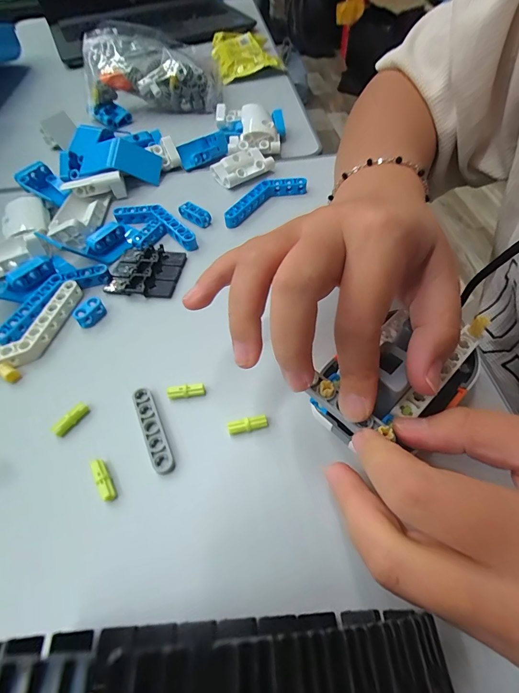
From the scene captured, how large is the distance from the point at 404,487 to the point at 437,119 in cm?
28.5

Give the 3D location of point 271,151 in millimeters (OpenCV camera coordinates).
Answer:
(12, -188, 334)

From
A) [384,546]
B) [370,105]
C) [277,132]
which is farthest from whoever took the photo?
[277,132]

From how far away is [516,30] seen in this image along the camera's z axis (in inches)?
8.39

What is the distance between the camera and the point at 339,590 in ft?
0.446

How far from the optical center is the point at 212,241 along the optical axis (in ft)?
0.895

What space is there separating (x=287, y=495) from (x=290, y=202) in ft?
0.785

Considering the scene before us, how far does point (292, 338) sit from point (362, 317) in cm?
2.8

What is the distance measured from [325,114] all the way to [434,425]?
6.588 feet

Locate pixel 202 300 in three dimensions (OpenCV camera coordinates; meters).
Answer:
(-0.027, -0.022, 0.162)

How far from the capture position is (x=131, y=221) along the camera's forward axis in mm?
285

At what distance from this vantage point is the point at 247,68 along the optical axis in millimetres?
456

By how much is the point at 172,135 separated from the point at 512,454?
1.483 ft

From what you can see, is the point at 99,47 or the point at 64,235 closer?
the point at 64,235

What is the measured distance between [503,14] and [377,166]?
0.119 metres

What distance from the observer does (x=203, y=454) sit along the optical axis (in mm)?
173

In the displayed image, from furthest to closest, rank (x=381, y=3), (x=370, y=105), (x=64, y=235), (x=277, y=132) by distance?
(x=381, y=3), (x=277, y=132), (x=370, y=105), (x=64, y=235)

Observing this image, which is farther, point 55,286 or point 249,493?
point 55,286

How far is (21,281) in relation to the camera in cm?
23.7

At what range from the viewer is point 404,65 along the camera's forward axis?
0.903 feet

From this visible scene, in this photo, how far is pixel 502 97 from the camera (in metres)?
0.240

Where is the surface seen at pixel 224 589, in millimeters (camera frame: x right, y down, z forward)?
(-14, 98, 140)
